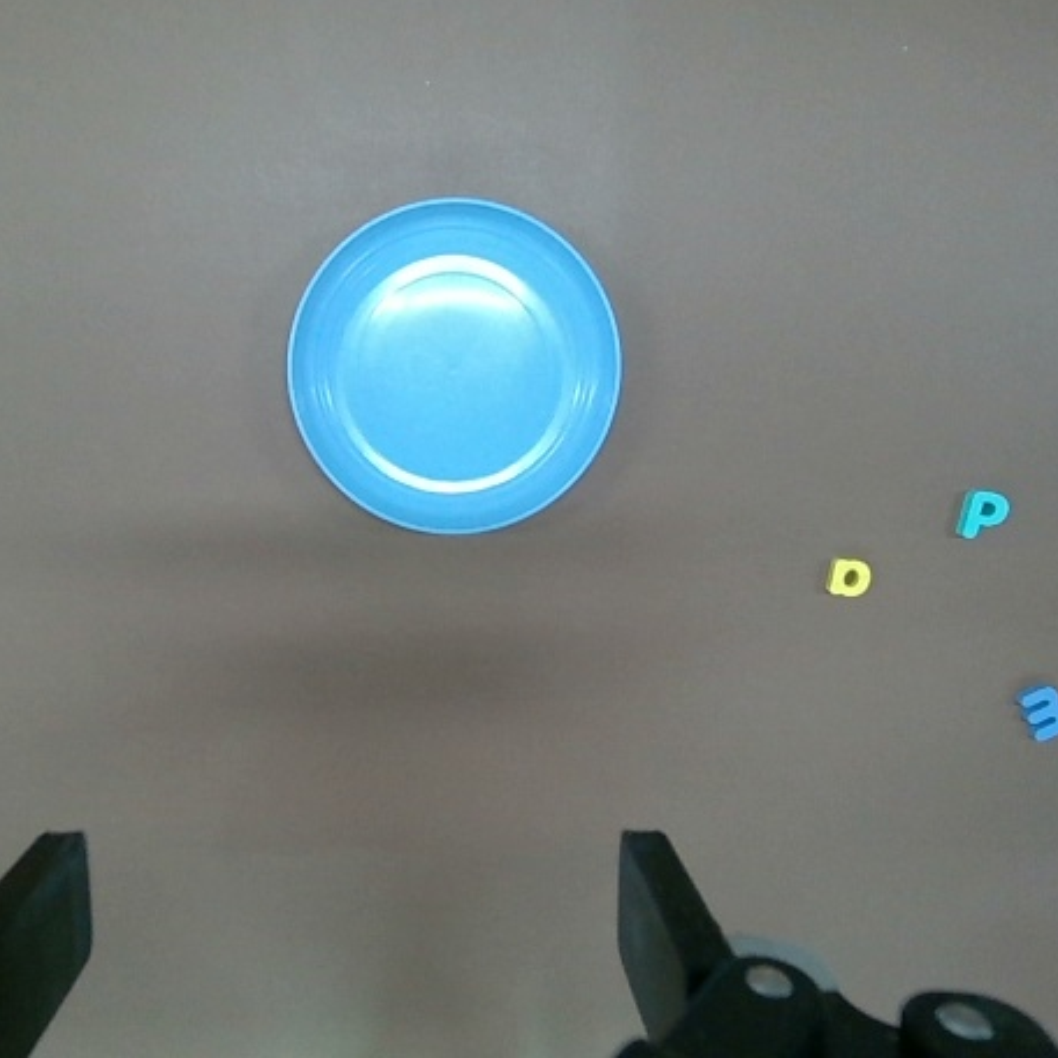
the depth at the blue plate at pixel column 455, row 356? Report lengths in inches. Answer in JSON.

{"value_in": 21.7}

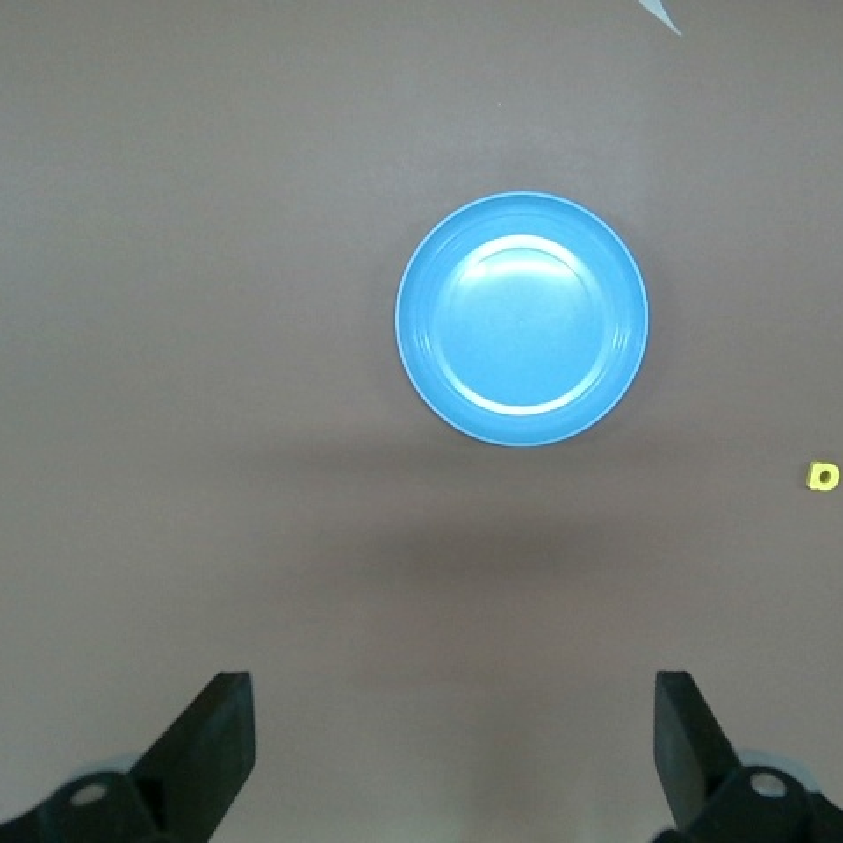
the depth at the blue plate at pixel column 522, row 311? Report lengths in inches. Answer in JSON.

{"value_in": 21.6}

